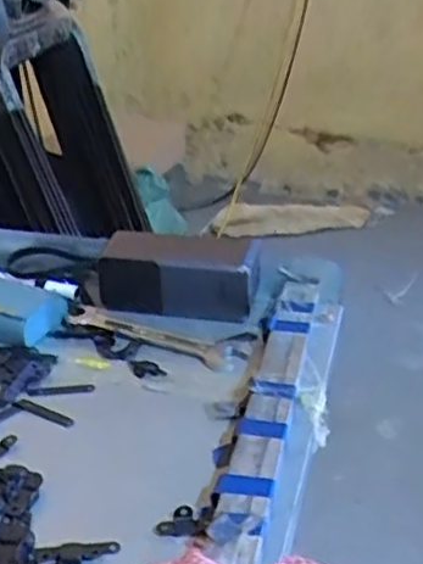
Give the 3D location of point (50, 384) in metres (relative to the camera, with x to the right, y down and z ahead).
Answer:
(-0.122, 0.077, 0.589)

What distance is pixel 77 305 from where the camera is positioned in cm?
68.2

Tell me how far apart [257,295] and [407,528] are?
134.2cm

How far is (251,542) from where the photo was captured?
0.426 m

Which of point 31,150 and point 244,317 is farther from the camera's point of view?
point 31,150

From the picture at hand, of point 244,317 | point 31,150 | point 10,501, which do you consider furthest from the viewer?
point 31,150

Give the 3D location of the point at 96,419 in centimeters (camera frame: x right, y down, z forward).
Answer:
(-8.1, 9.7, 55.0)

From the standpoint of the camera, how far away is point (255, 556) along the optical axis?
421 millimetres

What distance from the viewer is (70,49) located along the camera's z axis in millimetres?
1718

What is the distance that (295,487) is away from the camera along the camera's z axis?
0.480 meters

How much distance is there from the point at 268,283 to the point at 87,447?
0.235 meters

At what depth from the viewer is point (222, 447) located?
52.1 cm

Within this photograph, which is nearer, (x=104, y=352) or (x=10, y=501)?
(x=10, y=501)

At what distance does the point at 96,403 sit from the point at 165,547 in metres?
0.148

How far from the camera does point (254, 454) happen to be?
0.487m

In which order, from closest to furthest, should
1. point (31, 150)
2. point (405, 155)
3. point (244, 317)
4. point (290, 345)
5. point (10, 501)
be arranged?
point (10, 501), point (290, 345), point (244, 317), point (31, 150), point (405, 155)

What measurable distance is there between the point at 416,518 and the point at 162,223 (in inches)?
36.60

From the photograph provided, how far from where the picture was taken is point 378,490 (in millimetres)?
1775

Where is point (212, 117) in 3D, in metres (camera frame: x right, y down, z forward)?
(-0.002, -0.524, 2.690)

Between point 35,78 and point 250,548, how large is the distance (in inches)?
63.48

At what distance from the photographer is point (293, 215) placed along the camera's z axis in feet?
8.691

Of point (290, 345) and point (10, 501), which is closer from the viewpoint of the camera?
point (10, 501)

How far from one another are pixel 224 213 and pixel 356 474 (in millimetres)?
1051
